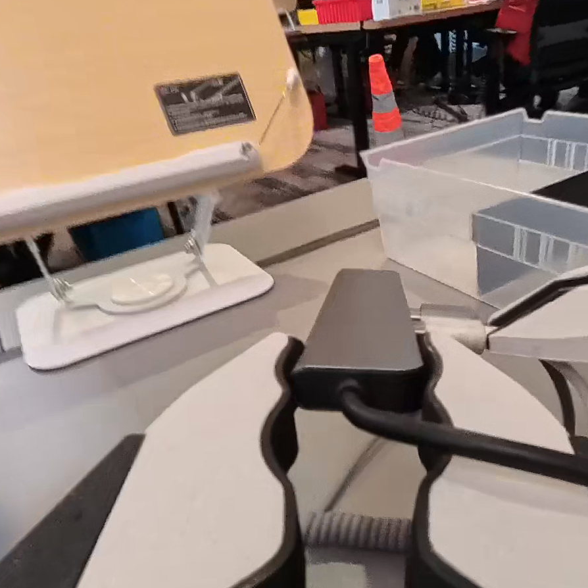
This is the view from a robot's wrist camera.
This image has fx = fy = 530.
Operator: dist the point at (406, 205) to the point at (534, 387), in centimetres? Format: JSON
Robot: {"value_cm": 21.1}
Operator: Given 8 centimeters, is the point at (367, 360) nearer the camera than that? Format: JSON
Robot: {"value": false}
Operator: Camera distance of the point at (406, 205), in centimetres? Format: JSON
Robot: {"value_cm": 47.4}
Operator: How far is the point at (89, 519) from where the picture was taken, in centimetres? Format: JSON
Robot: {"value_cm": 7.7}
